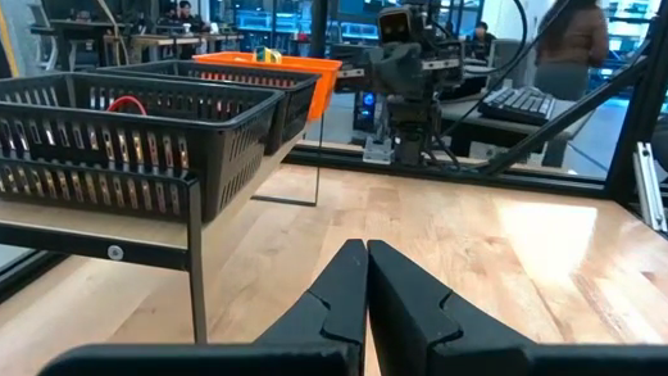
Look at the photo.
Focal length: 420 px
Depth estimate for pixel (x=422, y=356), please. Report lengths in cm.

Approximately 6.5 cm.

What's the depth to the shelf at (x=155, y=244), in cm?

Approximately 18.6 cm.

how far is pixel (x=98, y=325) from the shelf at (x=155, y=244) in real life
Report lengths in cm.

Approximately 22.0 cm.

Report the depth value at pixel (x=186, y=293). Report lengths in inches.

Approximately 15.6 in.

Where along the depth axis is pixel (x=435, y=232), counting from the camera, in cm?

Approximately 56.2 cm.

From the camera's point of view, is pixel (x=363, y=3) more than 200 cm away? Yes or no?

No.

